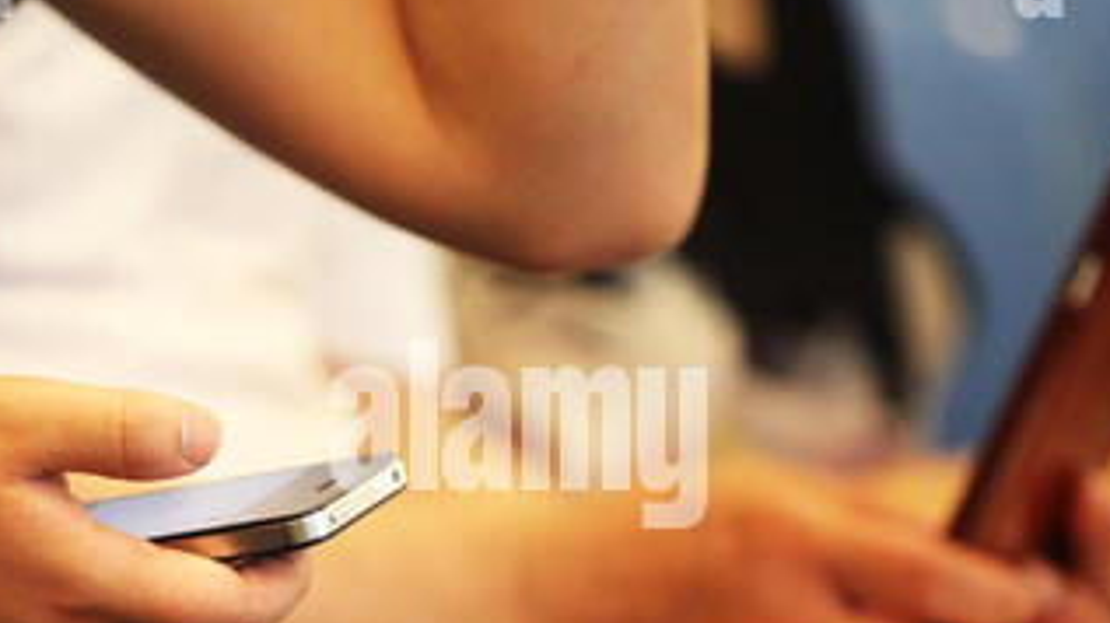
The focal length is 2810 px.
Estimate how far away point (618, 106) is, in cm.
73.1
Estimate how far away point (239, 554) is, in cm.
67.5
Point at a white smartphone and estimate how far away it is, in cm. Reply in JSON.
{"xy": [257, 509], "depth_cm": 68.2}
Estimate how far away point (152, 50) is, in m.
0.746
